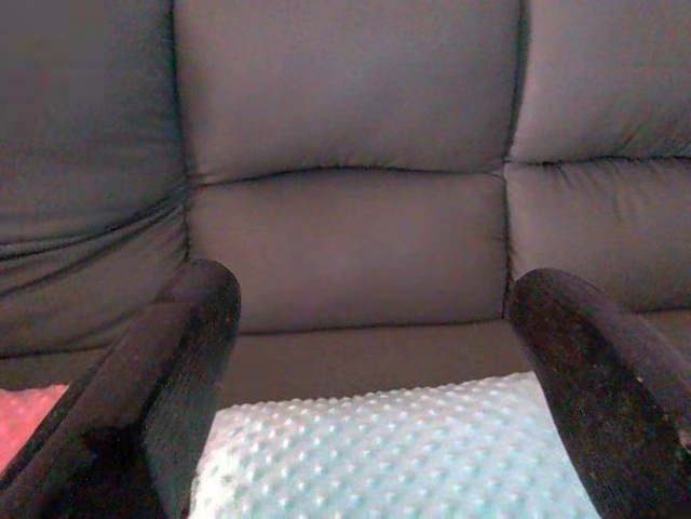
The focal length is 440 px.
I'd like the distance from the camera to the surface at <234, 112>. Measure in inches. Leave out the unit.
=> 24.7
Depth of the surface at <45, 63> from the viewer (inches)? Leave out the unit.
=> 21.1
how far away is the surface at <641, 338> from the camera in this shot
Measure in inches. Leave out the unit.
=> 2.7
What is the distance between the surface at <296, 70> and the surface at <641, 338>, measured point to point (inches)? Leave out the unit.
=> 24.2
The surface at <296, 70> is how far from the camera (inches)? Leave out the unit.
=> 23.8
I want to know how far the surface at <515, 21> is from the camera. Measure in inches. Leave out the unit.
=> 25.3
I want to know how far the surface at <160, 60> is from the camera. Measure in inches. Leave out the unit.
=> 23.7
